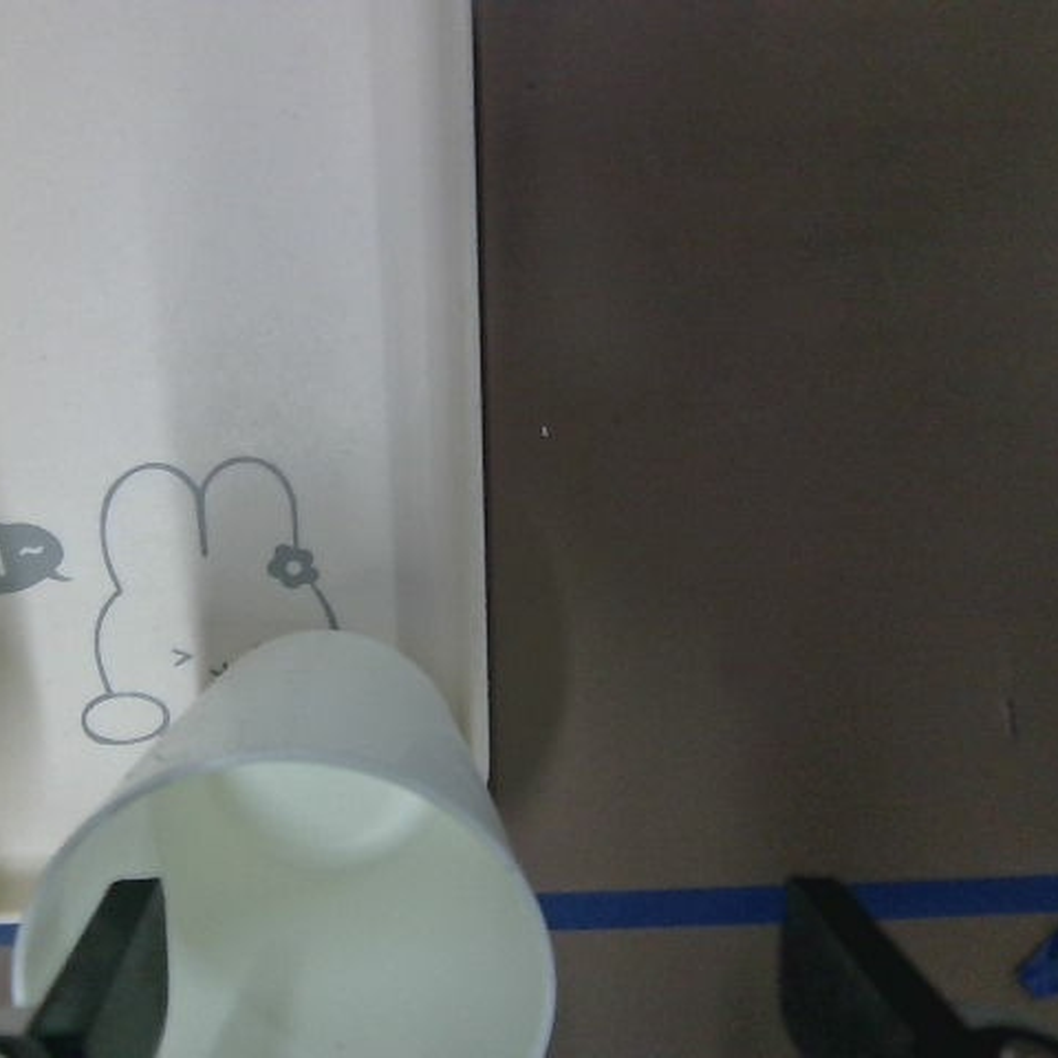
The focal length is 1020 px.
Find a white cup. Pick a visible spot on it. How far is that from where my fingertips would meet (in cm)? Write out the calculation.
Where the fingertips would meet: at (483, 899), depth ≈ 16.0 cm
White cup: at (314, 816), depth ≈ 23.1 cm
Forward = object depth - fingertip depth = 23.1 - 16.0 = 7.1 cm
Right of the fingertips ≈ -3.3 cm
Down from the fingertips ≈ 0.7 cm
Distance = √(forward² + right² + down²) = √(7.1² + (-3.3)² + 0.7²) = 7.9 cm
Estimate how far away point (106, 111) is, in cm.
19.7
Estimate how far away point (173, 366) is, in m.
0.209
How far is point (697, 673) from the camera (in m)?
0.226
